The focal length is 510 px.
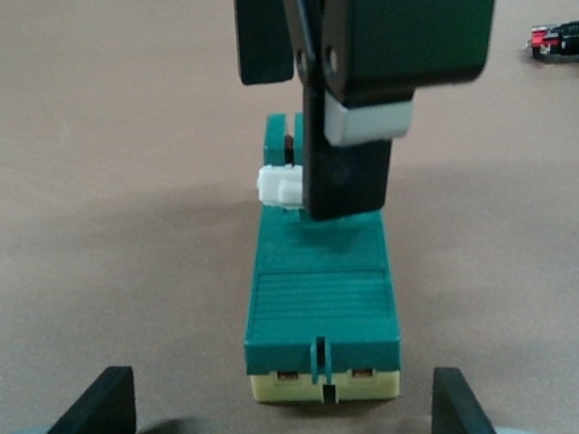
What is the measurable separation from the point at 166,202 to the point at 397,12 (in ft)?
0.553

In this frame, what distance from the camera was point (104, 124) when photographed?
0.315 m

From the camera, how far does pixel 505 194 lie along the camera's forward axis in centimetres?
22.8

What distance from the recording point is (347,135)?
0.387 ft

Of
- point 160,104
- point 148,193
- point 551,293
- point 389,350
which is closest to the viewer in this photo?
point 389,350

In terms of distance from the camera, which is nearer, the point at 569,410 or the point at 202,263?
the point at 569,410

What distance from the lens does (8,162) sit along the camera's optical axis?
28.8 centimetres

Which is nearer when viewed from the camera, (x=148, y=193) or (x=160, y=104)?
(x=148, y=193)

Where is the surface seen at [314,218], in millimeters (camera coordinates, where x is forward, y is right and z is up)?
(146, 7, 0)

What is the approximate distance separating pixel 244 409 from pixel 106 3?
50.3 centimetres

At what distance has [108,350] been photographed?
0.179m

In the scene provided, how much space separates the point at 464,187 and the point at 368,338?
0.408ft

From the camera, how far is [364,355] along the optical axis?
139 mm

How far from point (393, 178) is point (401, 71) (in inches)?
5.60

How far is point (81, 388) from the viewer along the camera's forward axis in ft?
0.551

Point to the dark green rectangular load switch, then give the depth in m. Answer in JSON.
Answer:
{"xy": [323, 305], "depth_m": 0.147}

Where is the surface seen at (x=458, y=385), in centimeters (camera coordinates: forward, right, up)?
(13.5, 4.5, -4.5)

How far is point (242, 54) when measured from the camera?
19.4 centimetres
